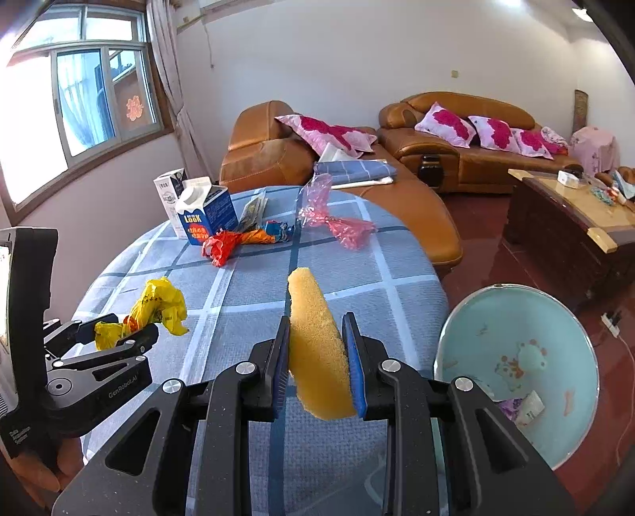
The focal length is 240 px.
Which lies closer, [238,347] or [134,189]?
[238,347]

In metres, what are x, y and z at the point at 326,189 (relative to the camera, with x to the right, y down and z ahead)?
(0.016, -0.095, 0.319)

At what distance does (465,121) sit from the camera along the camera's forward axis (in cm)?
172.8

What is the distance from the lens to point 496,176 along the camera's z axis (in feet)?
4.856

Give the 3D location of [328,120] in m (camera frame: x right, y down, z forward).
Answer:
(0.145, -1.423, 2.205)

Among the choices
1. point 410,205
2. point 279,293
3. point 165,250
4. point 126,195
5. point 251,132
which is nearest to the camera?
point 279,293

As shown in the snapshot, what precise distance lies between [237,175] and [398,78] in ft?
6.710

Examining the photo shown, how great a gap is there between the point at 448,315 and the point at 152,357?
32.1cm

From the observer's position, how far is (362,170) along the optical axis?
1096 mm

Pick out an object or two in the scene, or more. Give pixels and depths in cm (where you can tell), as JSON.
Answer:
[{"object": "yellow sponge", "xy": [314, 345], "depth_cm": 10.2}, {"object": "bag", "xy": [159, 306], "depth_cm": 17.2}, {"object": "light blue basin", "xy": [516, 330], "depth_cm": 23.9}, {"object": "wooden coffee table", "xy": [572, 214]}]

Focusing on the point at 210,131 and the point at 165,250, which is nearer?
the point at 165,250

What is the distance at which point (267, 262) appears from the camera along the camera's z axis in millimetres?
326

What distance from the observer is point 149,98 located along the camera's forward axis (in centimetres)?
155.5

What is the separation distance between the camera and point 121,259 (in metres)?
0.399

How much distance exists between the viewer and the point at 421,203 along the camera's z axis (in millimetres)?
861

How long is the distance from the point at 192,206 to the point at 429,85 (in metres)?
2.719

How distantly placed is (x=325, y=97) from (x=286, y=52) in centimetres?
64.9

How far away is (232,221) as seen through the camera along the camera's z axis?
41.5 centimetres
